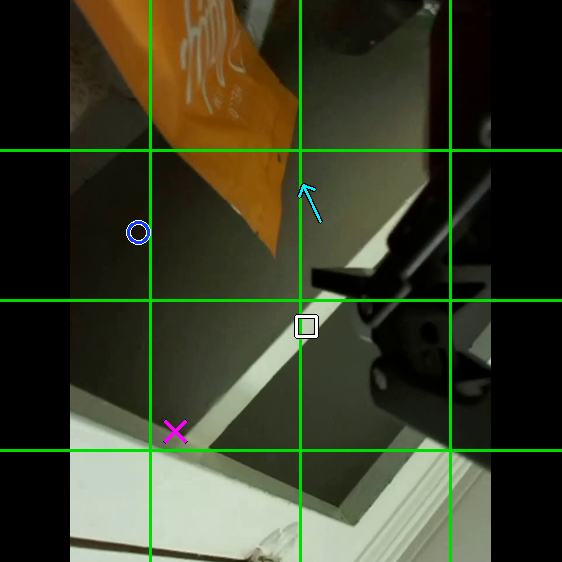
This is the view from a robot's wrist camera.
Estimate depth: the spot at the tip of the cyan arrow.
274 mm
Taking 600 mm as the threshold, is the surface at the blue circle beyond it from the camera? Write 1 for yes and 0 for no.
0
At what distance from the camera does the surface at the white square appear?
236 mm
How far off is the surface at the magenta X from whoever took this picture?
223 mm
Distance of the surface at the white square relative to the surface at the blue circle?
158 mm
